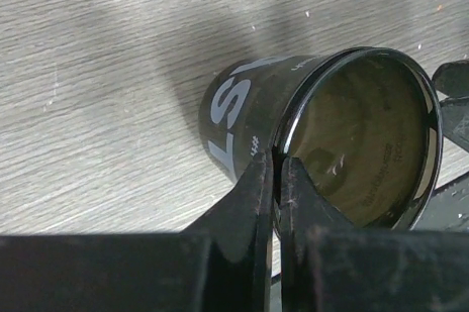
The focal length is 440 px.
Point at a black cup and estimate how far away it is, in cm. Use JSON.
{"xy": [341, 109], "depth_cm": 20.3}
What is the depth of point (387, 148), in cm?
19.8
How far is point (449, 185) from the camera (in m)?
0.369
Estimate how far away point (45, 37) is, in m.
0.194
